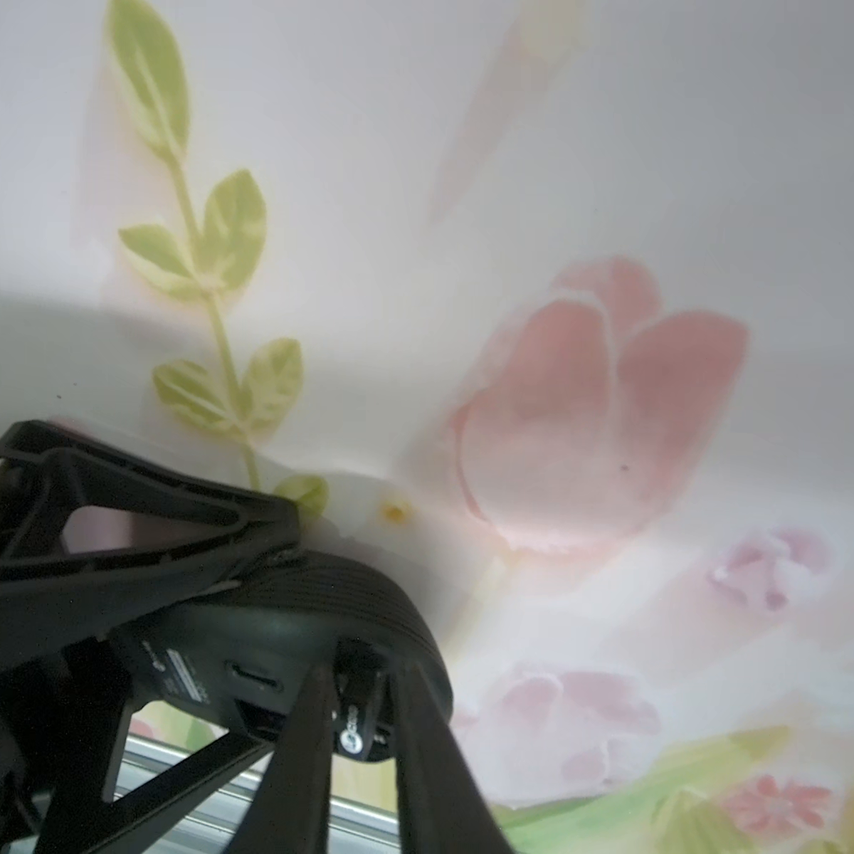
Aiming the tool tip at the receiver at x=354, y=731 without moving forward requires 0.1in to the left and 0.6in down.
